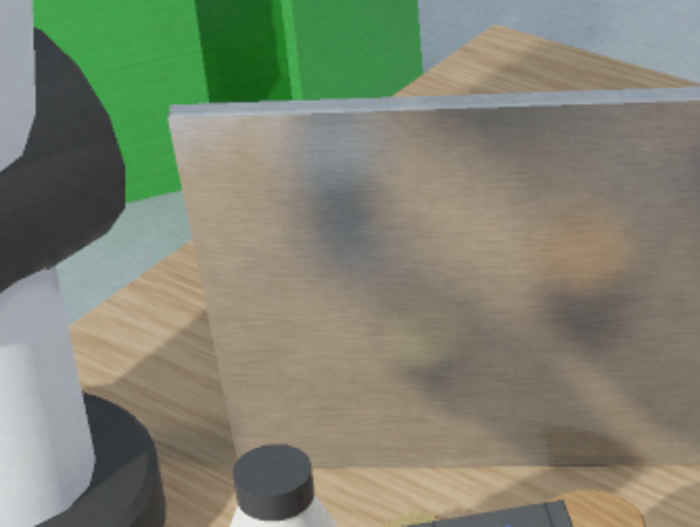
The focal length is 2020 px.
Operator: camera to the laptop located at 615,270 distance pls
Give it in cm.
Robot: Roughly 84.2cm
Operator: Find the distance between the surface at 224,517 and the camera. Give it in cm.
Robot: Roughly 92.1cm
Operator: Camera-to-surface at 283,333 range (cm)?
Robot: Roughly 88.1cm
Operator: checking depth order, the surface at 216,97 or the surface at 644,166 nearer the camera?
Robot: The surface at 644,166
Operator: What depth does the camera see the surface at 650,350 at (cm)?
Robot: Roughly 87.3cm
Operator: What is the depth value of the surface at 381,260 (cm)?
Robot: Roughly 84.6cm
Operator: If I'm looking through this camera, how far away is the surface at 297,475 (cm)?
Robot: Roughly 75.9cm
